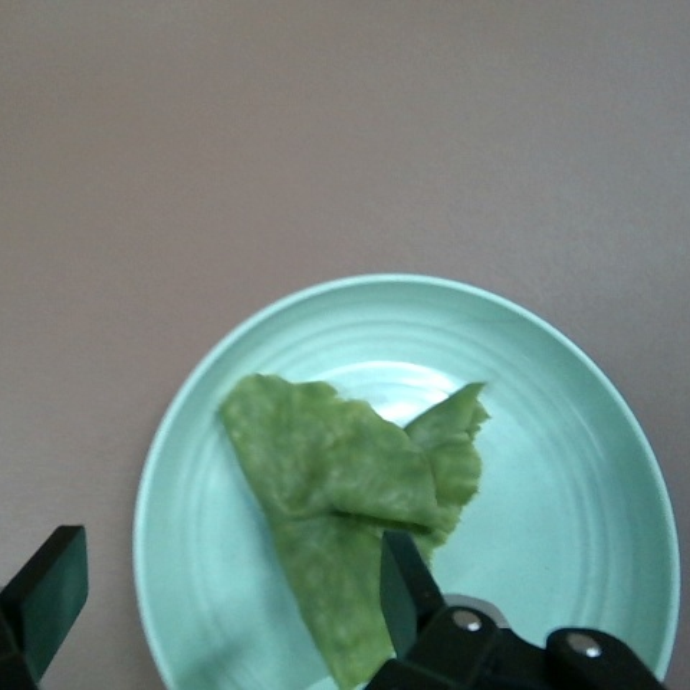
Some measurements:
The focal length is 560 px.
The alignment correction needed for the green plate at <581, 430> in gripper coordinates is 13.6 cm right and 2.5 cm up.
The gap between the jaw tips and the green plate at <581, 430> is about 15.1 cm.
